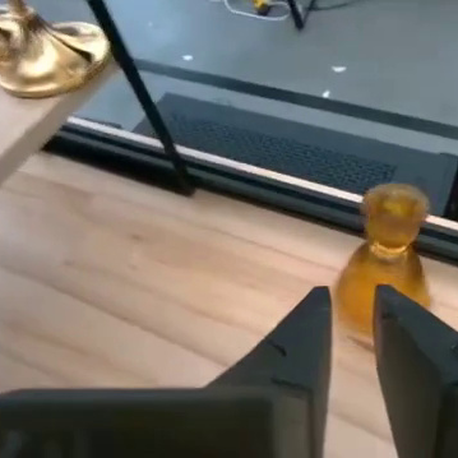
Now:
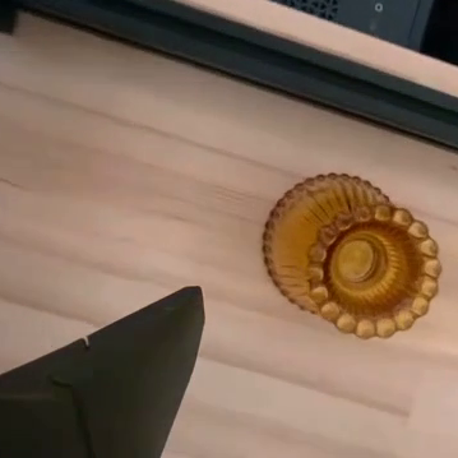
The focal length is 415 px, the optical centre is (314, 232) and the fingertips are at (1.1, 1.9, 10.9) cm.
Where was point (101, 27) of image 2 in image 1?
[249, 195]
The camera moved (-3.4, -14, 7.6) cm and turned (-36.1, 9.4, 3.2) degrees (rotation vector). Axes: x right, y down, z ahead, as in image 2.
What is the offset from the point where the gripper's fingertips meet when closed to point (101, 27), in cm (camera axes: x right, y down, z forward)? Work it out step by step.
In image 1: (249, 195)
Lens distortion: small
With the camera's turn undone = (249, 195) rotated by (36.1, -9.4, -3.2) degrees = (128, -135)
Shift in y = -135 − 27 = -162 px
Pixels from centre = -135 − 232 = -367 px
Depth = (focal length × move down − pixels from centre × move ahead) ÷ shift = (415 × (-14) − (-367) × 7.6) ÷ (-162) = (-5810 − (-2789.2)) ÷ (-162) = -3020.8 ÷ (-162) = 18.6 cm
Right of the camera = (x − centre x) × depth ÷ focal length = (101 − 314) × 18.6 ÷ 415 = -9.5 cm
Down from the camera = (y − centre y) × depth ÷ focal length = (27 − 232) × 18.6 ÷ 415 = -9.2 cm
From the fingertips = (right, down, depth) − fingertips = (-9.5, -9.2, 18.6) − (1.1, 1.9, 10.9) = (-10.6, -11.1, 7.7) cm
Is that point where the fingertips would close? no
